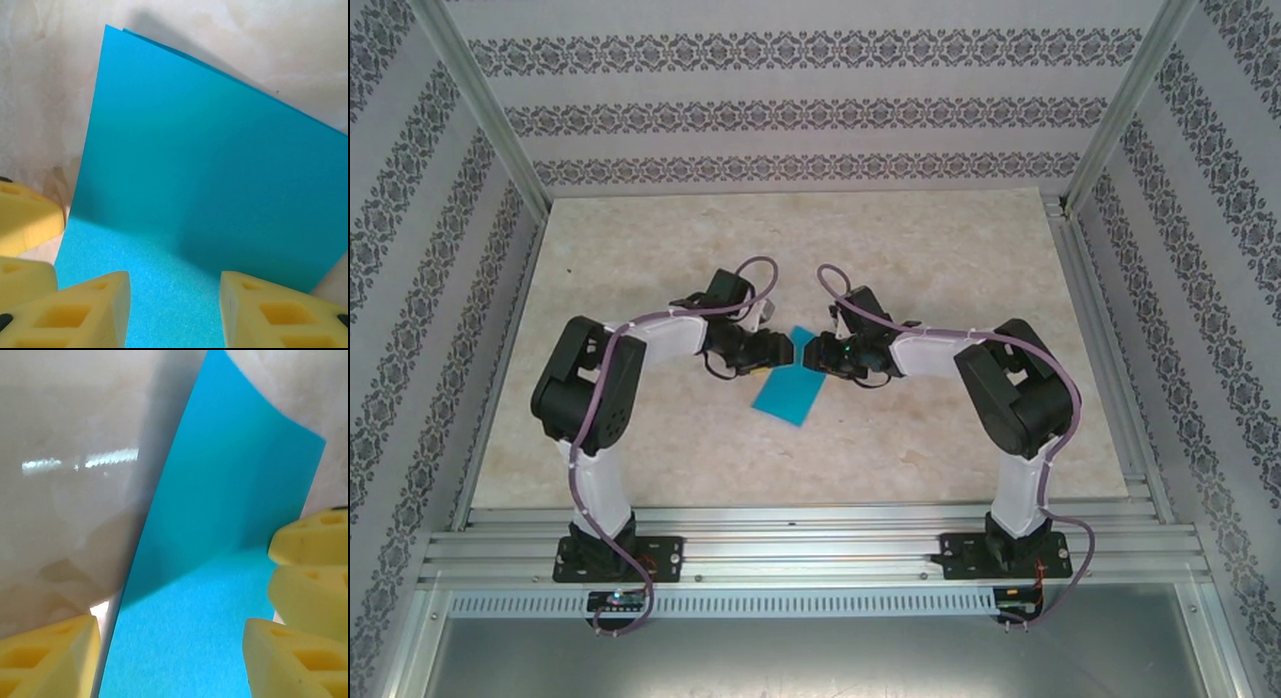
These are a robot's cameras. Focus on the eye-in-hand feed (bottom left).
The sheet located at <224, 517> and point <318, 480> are 7.4 cm apart.
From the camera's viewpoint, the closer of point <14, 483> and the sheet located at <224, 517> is point <14, 483>.
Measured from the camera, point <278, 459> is 13.0 cm away.
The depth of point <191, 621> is 12.0 cm.
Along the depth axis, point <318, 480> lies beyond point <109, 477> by 7.2 cm.
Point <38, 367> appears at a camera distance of 6.7 cm.
